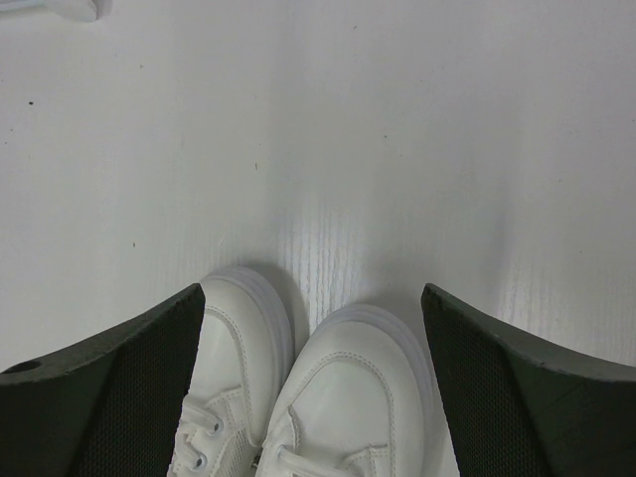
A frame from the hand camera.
[request] Is the white sneaker at 352,411 positioned less than 190 mm from the arm's fingertips? (Y/N)
[reply] Y
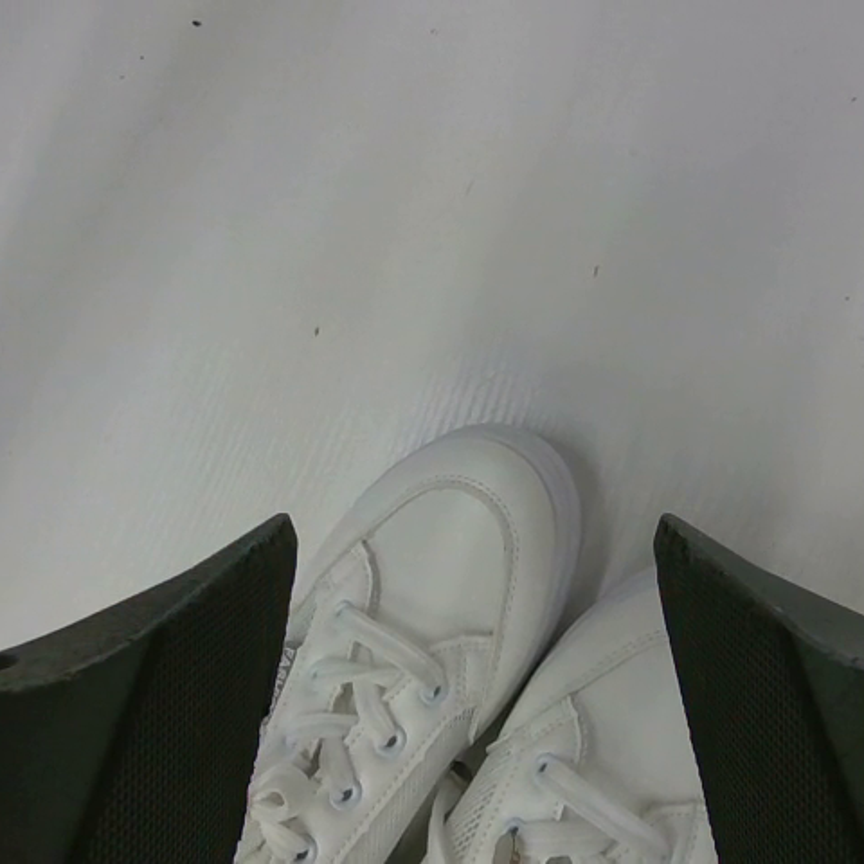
[request] Is the white sneaker at 425,612 positioned less than 60 mm from the arm's fingertips? (Y/N)
[reply] N
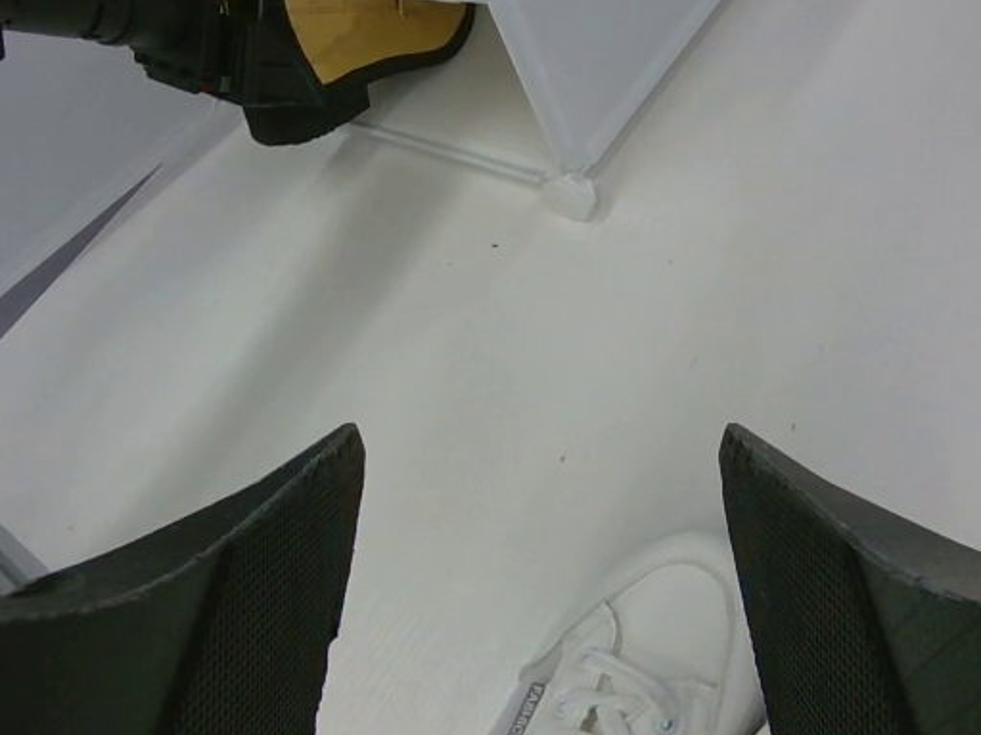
[request] Is the white sneaker at 642,701 positioned less than 300 mm from the arm's fingertips? (Y/N)
[reply] Y
